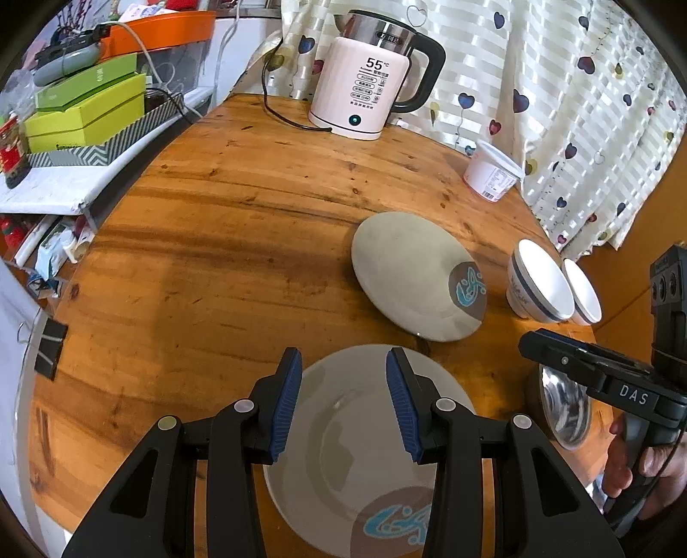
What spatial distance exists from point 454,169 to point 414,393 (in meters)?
0.527

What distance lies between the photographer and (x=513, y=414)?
0.645 feet

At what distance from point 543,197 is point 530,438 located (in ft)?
3.407

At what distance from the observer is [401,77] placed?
333mm

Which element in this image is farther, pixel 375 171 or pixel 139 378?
pixel 375 171

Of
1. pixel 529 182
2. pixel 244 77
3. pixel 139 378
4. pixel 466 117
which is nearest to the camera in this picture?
pixel 139 378

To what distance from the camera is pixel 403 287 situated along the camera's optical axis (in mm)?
232

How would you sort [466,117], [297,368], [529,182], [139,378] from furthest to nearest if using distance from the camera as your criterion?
1. [529,182]
2. [466,117]
3. [139,378]
4. [297,368]

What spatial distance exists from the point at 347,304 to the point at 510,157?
27.00 inches

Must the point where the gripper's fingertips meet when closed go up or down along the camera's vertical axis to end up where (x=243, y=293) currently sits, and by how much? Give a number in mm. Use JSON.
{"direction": "up", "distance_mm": 30}

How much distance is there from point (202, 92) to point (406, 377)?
2.253 feet

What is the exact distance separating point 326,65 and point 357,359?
1.493 feet

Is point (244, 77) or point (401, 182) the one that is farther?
point (244, 77)

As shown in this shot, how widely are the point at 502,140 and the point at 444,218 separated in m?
0.497

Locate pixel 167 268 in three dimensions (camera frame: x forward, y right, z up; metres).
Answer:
(0.184, -0.145, 0.016)

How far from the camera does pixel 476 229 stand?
1.158ft

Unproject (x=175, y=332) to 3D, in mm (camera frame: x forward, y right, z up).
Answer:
(160, -119, -33)

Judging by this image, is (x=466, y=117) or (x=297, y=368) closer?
(x=297, y=368)

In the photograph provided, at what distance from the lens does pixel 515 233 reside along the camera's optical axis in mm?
403

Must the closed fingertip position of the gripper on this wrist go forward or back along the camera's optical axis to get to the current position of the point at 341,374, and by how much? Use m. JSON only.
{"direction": "forward", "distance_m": 0.039}

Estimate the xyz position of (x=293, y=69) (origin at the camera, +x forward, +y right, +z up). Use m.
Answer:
(0.439, -0.110, 0.493)

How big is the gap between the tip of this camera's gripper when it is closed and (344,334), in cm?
7.0

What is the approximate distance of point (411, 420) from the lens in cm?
7.4

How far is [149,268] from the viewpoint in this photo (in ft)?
0.585

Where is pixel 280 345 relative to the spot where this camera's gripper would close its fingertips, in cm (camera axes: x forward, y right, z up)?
(5.0, -4.3, -0.7)

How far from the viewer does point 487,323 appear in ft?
0.825

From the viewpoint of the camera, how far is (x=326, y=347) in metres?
0.190
